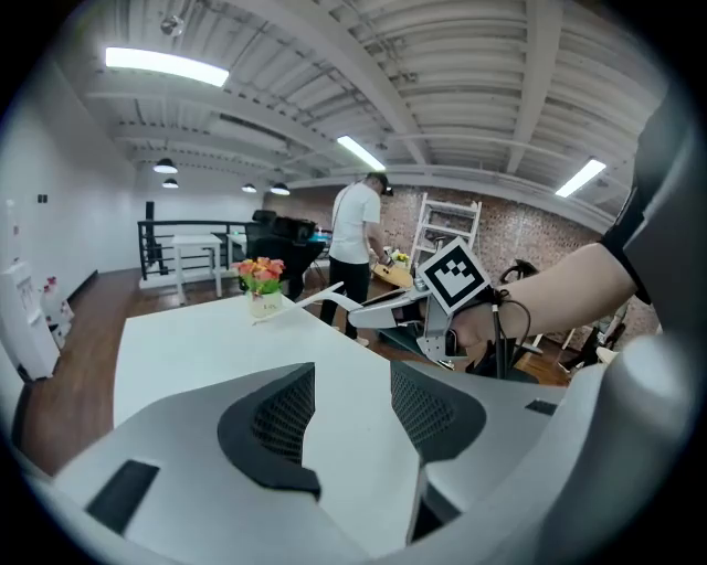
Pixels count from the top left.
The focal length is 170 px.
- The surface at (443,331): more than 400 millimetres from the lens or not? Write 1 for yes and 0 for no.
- 0
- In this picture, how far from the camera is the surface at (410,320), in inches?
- 8.3 inches.
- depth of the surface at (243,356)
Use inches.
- 13.7 inches.
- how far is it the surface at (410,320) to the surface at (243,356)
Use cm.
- 39.5 centimetres.
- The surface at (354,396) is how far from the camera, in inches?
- 12.4 inches.
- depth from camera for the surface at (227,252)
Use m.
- 2.453 metres.
